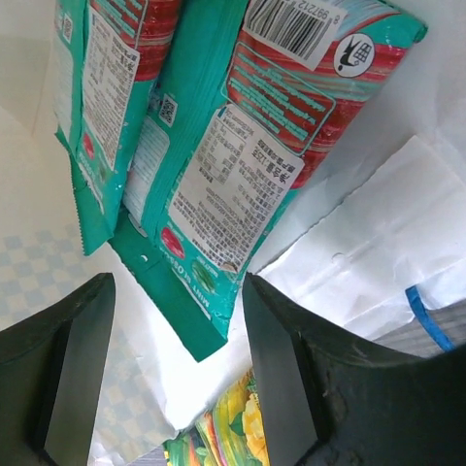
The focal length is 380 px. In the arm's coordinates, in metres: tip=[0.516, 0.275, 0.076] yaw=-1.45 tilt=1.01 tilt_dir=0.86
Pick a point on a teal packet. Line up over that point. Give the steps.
Teal packet: pixel (264, 82)
Where the gripper would land: (238, 265)
Gap right in the image ≈ 0.016 m
Gap up in the image ≈ 0.076 m
Image right, in the arm's axes = (cos(yaw), sin(yaw)) = (cos(-1.45), sin(-1.45)) = (0.121, -0.993)
Image up, in the arm's axes = (-sin(yaw), cos(yaw)) = (0.993, 0.121)
Move = gap right * image right + gap up * image up = 0.016 * (0.121, -0.993) + 0.076 * (0.993, 0.121) = (0.077, -0.007) m
Goal = tip + move = (0.516, 0.275) + (0.077, -0.007) = (0.593, 0.268) m
Distance to move = sqrt(0.077^2 + (-0.007)^2) = 0.077 m
Lined up already (within 0.02 m)? 0.077 >= 0.02, so no
